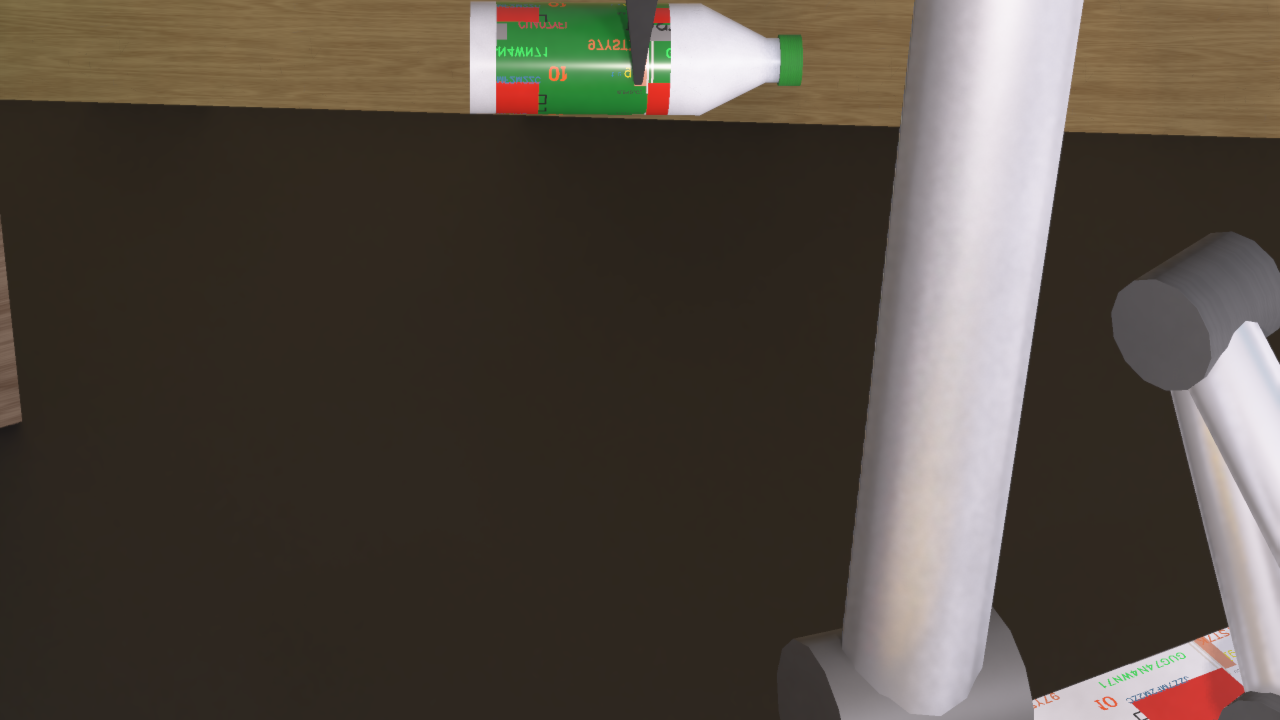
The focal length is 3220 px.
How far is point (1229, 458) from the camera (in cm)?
158.8
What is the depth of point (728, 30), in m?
1.868
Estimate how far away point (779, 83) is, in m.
1.884
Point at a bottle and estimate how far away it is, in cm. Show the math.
Position in the image: (598, 59)
Opposite edges: (470, 57), (802, 60)
Size in the image = √((802 - 470)² + (60 - 57)²) = 332 px
True size ≈ 19.4 cm
Distance from the camera = focal length × true size / size in the image = 3220 × 19.4 / 332 = 188.2 cm
